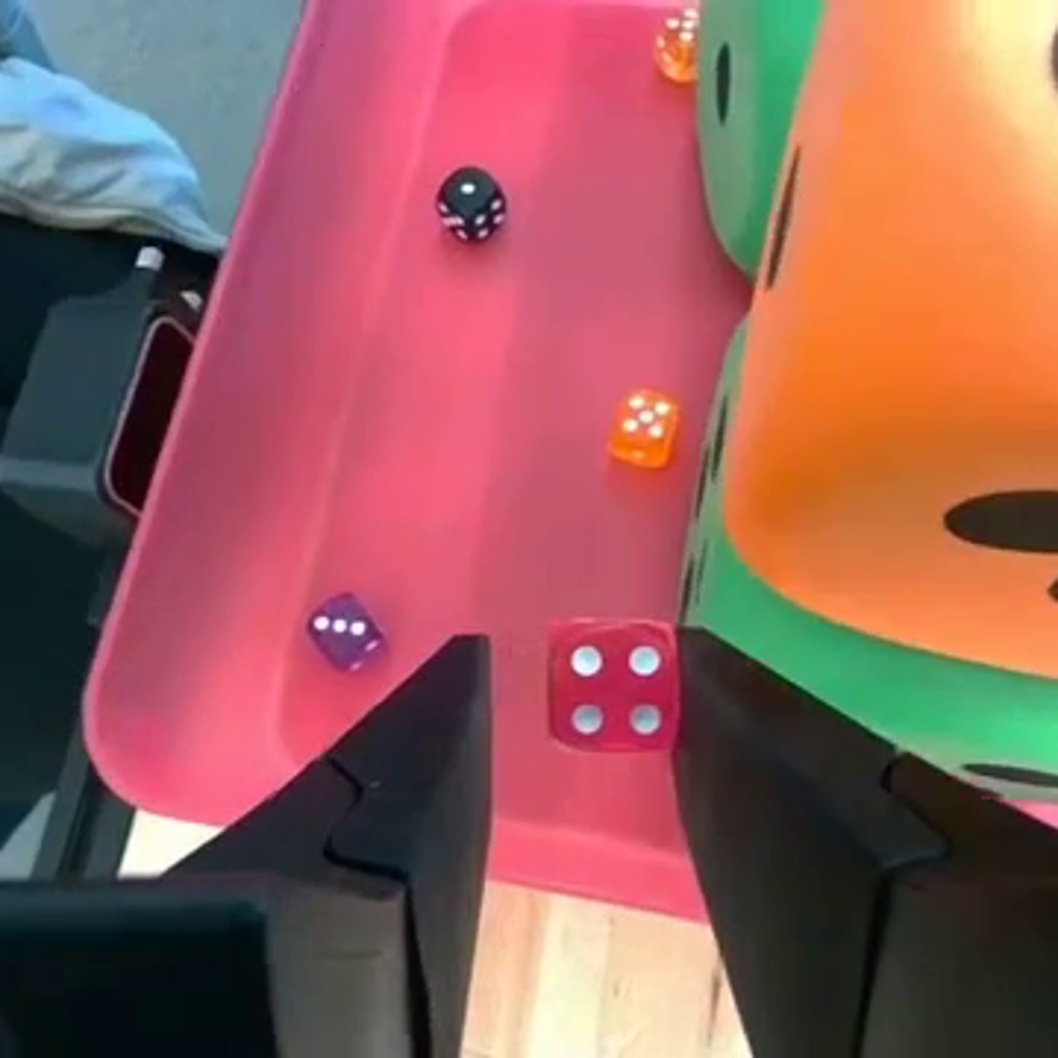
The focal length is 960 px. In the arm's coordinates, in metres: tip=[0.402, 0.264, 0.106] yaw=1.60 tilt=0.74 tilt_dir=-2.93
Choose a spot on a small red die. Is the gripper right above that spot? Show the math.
Small red die: pixel (606, 686)
Spot straight below the gripper: (598, 688)
Gap right in the image ≈ 0.002 m
Gap up in the image ≈ -0.001 m
Image right, in the arm's axes = (cos(yaw), sin(yaw)) = (cos(1.60), sin(1.60)) = (-0.029, 1.000)
Image up, in the arm's axes = (-sin(yaw), cos(yaw)) = (-1.000, -0.029)
Move = gap right × image right + gap up × image up = 0.002 × (-0.029, 1.000) + (-0.001) × (-1.000, -0.029) = (0.001, 0.002) m
New position = tip + move = (0.402, 0.264) + (0.001, 0.002) = (0.403, 0.266) m
Length of the move = √(0.001² + 0.002²) = 0.002 m
Lined up (within 0.02 m)? 0.002 < 0.02, so yes
